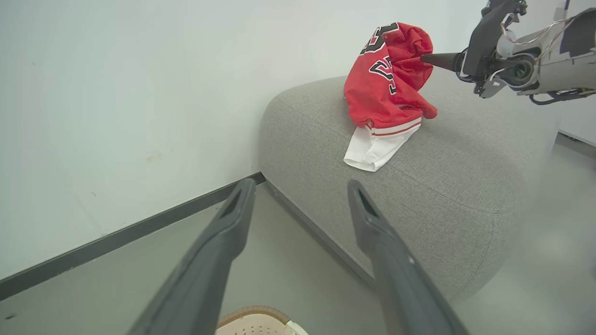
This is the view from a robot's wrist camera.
<question>Estimate the camera's range to the seat located at [468, 153]. Give it in cm. Tell me briefly.</question>
<answer>Maybe 38.6 centimetres.</answer>
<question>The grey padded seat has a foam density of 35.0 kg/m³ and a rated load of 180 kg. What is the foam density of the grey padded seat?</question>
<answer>The foam density of the grey padded seat is 35.0 kg/m³.</answer>
<question>Out of the surface at [288, 132] and the jersey located at [383, 83], which is closer in? Answer in a sentence.</question>
<answer>The jersey located at [383, 83] is in front.</answer>
<question>Based on this photo, what's the distance between the seat located at [468, 153] and the surface at [288, 132]? Give it in cm. Answer in a sentence.</question>
<answer>It comes to 34.6 centimetres.</answer>
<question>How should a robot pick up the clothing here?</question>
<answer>Pinch a fold of the fabric firmly and lift it slowly so that it doesn't slip or snag.</answer>
<question>For this image, determine the depth of the surface at [292, 254]. Give it in cm. Tell me briefly.</question>
<answer>Maybe 60.0 centimetres.</answer>
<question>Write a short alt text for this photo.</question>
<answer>A robot arm holds a red garment with lettering over a rounded grey padded seat.</answer>
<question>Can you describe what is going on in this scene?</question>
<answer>A robot gripper at the upper right is holding a red piece of clothing with black and white lettering, which rests on a rounded grey padded seat. The seat stands by a plain white wall with a dark skirting strip, on a grey floor. Another gripper's two dark fingers reach in from the bottom, and the rim of a light-coloured container shows at the lower edge.</answer>
